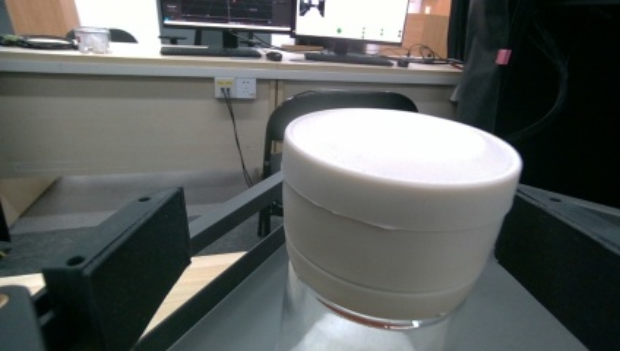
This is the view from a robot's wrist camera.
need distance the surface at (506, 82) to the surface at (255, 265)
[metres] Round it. 1.32
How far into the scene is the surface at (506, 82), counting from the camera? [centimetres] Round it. 125
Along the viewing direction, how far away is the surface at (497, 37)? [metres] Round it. 1.20
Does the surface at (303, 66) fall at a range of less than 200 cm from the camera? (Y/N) Y
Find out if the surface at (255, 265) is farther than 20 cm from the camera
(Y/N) Y
